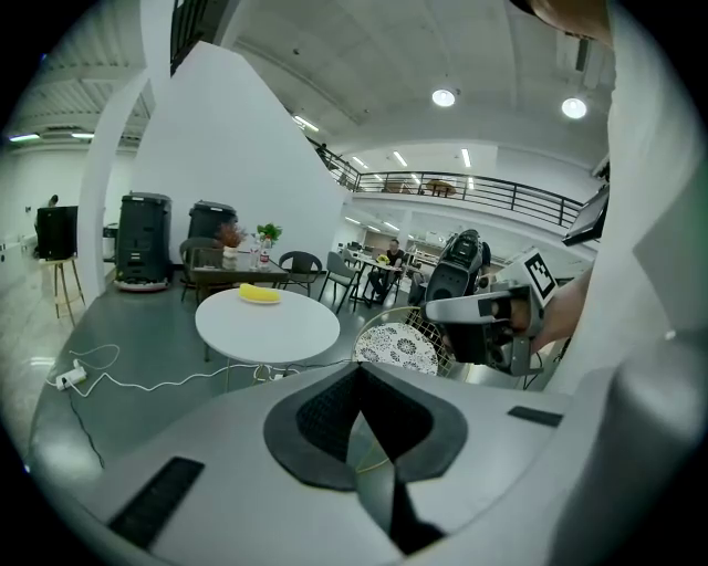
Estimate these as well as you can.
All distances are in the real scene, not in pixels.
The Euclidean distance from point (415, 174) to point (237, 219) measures 4.99 metres.
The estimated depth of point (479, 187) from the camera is 3.49 metres.
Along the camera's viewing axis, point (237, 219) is 1.89 metres out.
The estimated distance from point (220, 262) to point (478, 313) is 1.30 metres.
